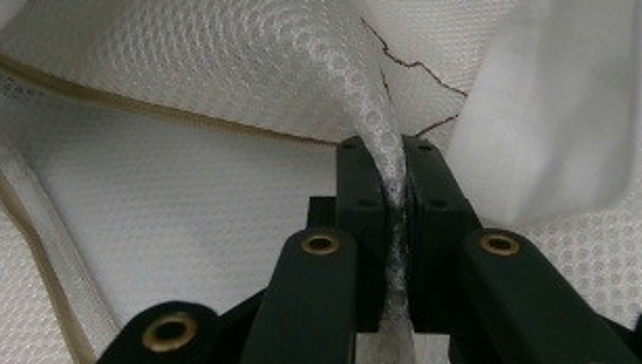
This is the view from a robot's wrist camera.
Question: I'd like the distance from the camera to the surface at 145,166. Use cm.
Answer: 18.7

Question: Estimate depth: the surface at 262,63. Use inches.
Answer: 5.5

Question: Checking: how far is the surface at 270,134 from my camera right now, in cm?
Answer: 17.3

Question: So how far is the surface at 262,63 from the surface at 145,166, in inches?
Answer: 3.0

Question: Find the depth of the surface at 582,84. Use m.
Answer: 0.180

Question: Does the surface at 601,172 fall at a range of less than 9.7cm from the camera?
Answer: Nope.

